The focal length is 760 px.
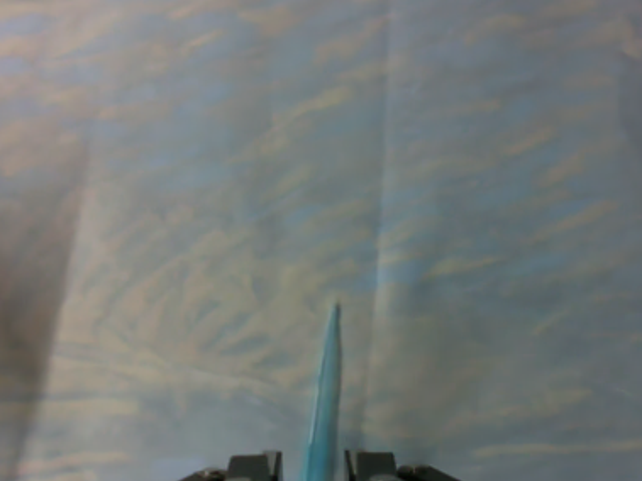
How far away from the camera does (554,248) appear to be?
28.5cm

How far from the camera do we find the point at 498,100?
292 millimetres

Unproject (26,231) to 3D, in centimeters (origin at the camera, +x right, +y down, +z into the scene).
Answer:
(-10.9, -0.3, 28.3)

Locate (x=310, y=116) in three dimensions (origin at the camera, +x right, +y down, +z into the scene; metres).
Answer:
(-0.004, -0.047, 0.290)

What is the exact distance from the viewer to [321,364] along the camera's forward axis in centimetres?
27.9

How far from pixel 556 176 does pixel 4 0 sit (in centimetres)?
21.9

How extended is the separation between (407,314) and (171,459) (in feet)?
0.329

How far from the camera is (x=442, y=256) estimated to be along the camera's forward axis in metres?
0.284

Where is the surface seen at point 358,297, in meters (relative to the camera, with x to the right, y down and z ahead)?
(0.014, 0.021, 0.282)

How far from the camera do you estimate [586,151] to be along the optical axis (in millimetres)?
290

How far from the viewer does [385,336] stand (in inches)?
11.05

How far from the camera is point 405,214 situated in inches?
11.26

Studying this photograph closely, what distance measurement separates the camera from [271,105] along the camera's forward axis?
0.290m

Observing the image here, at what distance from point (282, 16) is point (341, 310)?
0.115 meters

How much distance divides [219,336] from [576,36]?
0.177m

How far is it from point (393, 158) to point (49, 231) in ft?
0.428

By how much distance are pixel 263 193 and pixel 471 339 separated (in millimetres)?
94

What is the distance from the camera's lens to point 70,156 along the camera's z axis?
287mm
